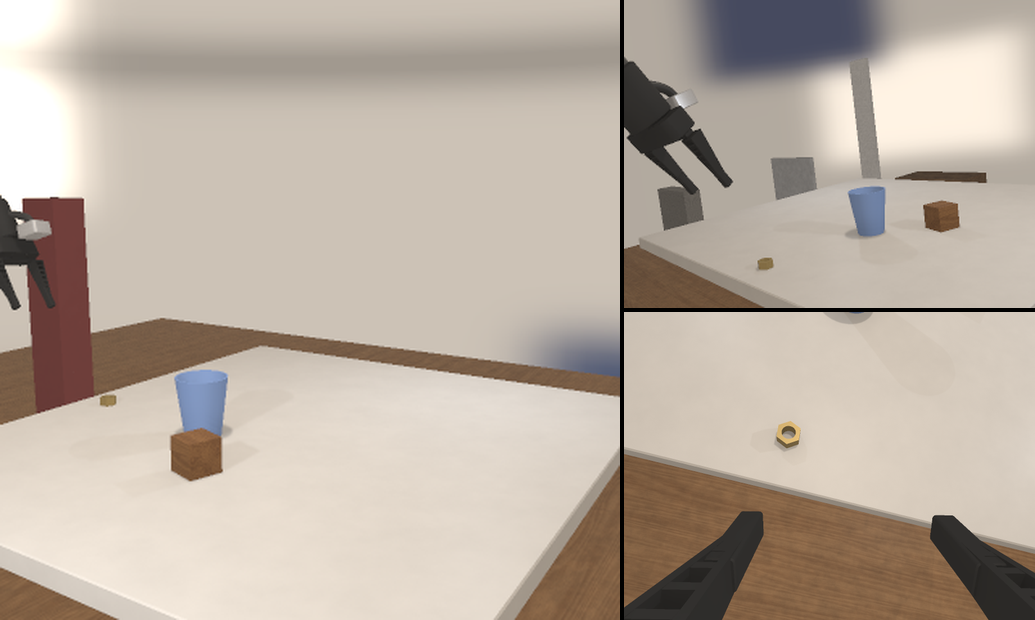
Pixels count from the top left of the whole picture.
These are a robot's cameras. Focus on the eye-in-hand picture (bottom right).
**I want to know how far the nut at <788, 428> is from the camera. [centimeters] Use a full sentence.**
The z-distance from the camera to the nut at <788, 428> is 30.6 centimeters.

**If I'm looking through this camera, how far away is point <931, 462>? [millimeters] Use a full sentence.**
From the viewpoint of this photo, point <931, 462> is 329 millimeters away.

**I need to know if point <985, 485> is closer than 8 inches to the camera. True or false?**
False

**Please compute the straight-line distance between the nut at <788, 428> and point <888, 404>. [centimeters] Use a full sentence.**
Taking depth into account, the nut at <788, 428> and point <888, 404> are 13.8 centimeters apart.

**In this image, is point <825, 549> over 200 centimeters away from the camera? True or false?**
False

